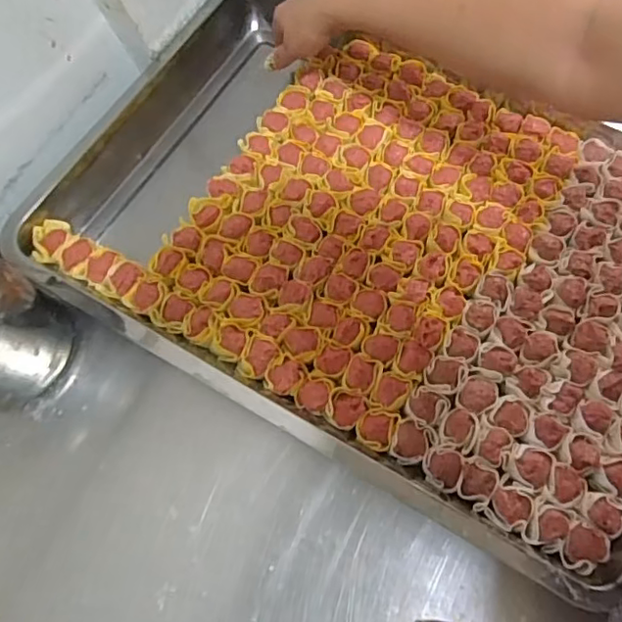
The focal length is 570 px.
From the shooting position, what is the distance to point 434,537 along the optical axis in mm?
458

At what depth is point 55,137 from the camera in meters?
0.587

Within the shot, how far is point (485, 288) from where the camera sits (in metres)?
0.475

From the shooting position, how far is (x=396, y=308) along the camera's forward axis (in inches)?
19.13

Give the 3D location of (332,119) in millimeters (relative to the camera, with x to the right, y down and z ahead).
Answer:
(26, -192, 553)

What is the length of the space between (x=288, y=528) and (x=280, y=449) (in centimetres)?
6.0

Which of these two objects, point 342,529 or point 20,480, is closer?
point 342,529

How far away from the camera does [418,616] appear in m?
0.441

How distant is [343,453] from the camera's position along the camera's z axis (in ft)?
1.461

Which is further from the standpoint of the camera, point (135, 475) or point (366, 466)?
point (135, 475)

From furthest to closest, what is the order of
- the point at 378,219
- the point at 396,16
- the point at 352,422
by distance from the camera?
the point at 378,219
the point at 352,422
the point at 396,16

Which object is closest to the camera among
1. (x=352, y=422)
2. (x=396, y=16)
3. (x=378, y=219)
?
(x=396, y=16)

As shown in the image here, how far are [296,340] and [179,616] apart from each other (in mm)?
220

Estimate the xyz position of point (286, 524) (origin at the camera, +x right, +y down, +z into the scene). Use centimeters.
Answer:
(-1.2, 16.6, 48.2)

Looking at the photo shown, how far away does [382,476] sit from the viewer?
0.433 metres

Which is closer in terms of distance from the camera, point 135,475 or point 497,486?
point 497,486

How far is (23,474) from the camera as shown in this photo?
0.542m

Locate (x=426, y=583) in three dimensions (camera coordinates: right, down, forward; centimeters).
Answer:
(9.4, 20.5, 44.9)

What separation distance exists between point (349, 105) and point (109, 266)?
0.269 metres

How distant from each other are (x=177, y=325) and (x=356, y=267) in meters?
0.160

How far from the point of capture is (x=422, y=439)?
452 mm

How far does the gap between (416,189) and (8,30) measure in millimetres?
370

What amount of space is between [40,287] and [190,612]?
295mm
